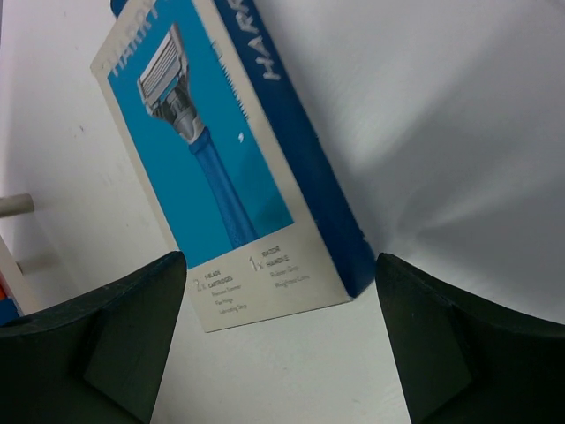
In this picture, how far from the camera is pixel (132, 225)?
29.9 centimetres
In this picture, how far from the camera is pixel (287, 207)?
15.5 centimetres
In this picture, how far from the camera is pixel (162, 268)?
12.3 centimetres
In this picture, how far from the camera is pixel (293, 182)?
15.0 centimetres
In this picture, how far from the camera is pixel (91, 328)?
7.8 centimetres
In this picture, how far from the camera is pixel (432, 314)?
9.1 centimetres
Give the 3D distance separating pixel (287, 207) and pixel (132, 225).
19.5 centimetres
